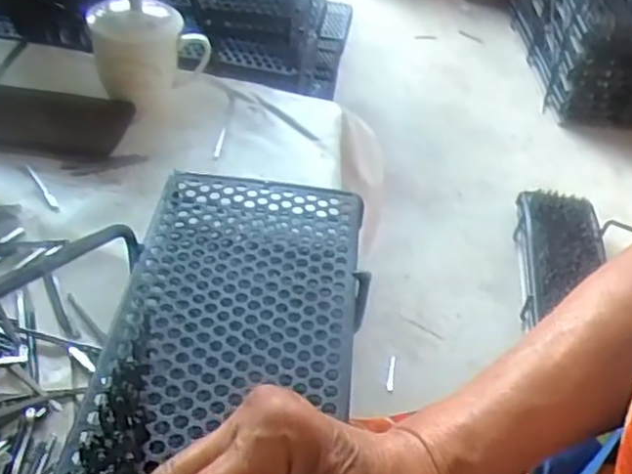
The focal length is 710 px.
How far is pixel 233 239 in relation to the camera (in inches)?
19.69

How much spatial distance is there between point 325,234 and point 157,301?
0.13 m

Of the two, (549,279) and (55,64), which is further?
(549,279)

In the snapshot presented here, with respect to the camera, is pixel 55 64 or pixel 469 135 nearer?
pixel 55 64

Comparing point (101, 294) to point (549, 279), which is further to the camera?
point (549, 279)

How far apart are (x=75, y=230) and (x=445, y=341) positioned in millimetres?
844

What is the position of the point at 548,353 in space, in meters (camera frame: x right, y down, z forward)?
(0.105, 0.052, 0.319)

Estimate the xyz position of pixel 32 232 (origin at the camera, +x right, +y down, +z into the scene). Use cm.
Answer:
(-22.8, -0.4, 57.9)

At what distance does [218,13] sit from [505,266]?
0.84m

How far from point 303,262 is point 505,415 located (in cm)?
21.4

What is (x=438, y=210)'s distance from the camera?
61.29 inches

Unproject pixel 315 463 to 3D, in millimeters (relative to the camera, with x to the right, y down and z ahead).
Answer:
(0, 83, 260)

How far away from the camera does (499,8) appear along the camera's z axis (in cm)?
251.4

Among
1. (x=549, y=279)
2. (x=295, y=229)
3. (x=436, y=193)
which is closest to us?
(x=295, y=229)

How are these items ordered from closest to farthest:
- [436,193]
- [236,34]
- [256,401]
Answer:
[256,401], [236,34], [436,193]

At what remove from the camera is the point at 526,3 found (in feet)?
7.23

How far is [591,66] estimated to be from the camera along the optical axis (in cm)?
180.1

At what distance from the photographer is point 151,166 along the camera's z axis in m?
0.66

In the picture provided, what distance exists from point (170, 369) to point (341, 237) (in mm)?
158

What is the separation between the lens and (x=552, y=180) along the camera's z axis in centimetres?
172.9

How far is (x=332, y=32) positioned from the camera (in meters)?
1.50

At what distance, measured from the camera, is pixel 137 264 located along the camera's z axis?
0.48 meters

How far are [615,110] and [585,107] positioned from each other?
0.266 feet
